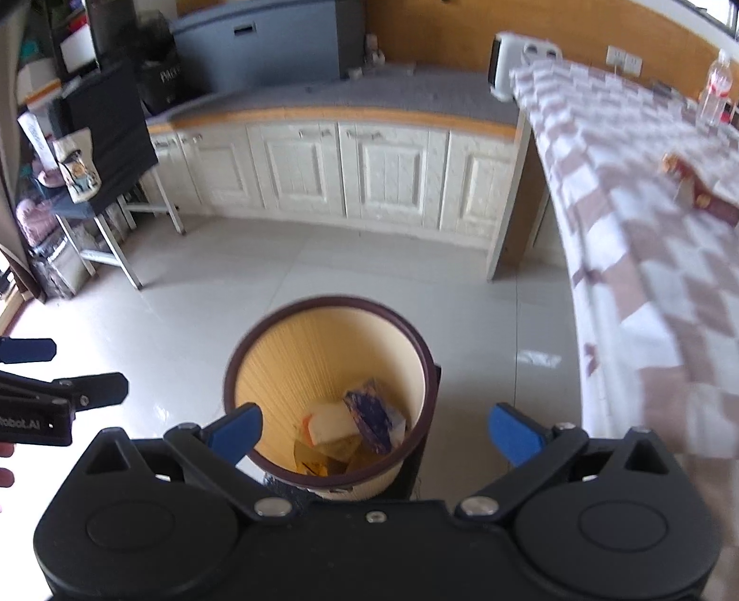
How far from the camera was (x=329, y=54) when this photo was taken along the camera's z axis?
1.001 meters

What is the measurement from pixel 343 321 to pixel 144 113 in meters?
1.322

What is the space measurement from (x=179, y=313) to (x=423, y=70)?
4.239 ft

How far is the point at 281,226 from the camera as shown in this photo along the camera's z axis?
1.387 meters

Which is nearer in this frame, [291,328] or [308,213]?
[291,328]

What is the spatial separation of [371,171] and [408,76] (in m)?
0.411

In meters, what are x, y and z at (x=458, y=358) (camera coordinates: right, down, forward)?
(0.254, 0.165, 0.970)

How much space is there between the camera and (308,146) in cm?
110.5

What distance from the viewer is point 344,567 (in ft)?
0.134

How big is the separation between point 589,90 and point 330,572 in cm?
66.4

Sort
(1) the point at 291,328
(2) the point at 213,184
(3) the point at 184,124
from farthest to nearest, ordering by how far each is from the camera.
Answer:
(2) the point at 213,184 → (3) the point at 184,124 → (1) the point at 291,328

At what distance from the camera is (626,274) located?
0.157 meters

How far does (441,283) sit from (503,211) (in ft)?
1.081

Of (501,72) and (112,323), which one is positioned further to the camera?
(112,323)

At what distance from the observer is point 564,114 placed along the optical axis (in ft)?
1.063

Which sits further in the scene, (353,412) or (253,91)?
(253,91)

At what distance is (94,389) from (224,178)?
4.424 ft

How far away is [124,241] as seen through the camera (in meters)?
1.446

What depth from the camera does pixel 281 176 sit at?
1.231m

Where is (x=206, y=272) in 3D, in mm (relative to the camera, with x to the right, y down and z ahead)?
(-625, -111, 1247)

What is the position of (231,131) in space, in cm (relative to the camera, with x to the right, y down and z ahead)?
(-50.0, -61.8, 110.6)

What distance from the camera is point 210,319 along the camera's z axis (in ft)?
3.601

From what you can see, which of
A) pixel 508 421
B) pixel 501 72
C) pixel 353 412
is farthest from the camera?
pixel 501 72
